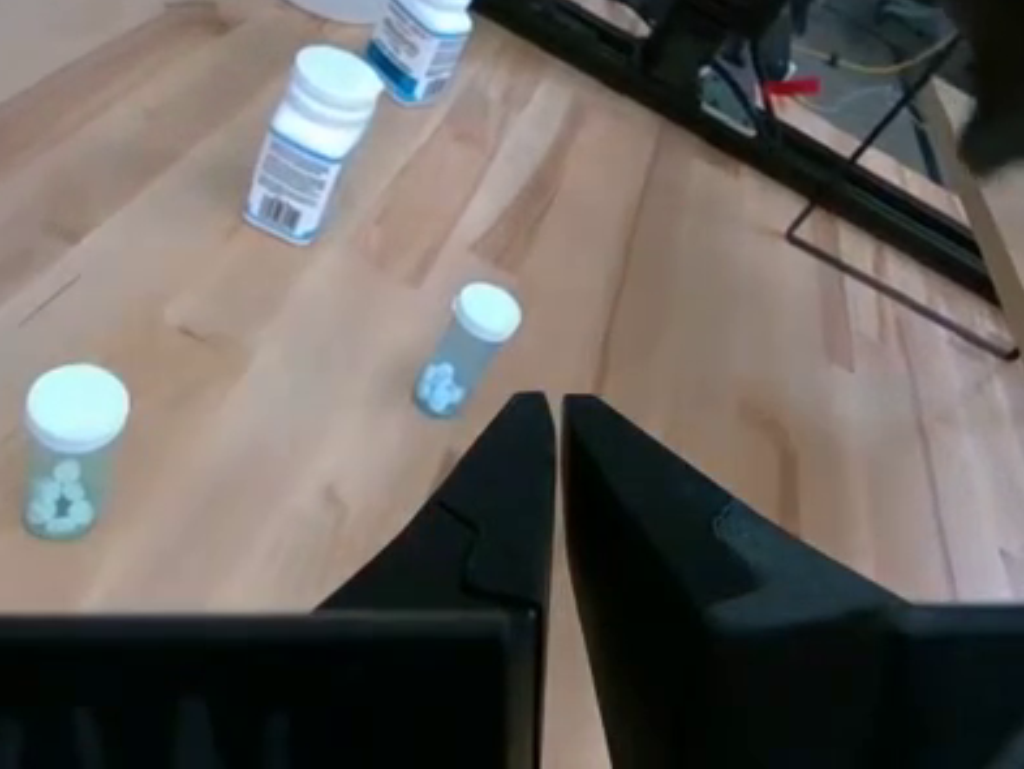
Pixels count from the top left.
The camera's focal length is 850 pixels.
Input: Copying the photo's arrangement of the small white bottle at 321,118 and the small white-capped bottle at 76,405 onto a shelf, which side would the small white-capped bottle at 76,405 occupy, right or left?
Output: left
Input: Taking x to grow rightward, would the offset dx = x_object - x_centre for the small white-capped bottle at 76,405 be negative or positive?
Output: negative
Input: Starting a slow upward pan at the bottom of the picture, which would a viewer see before the other: the small white bottle at 321,118 or the small white-capped bottle at 76,405?
Output: the small white-capped bottle
Input: Would the small white-capped bottle at 76,405 need a longer hook than the small white bottle at 321,118 to pull it in to the camera?
Output: no
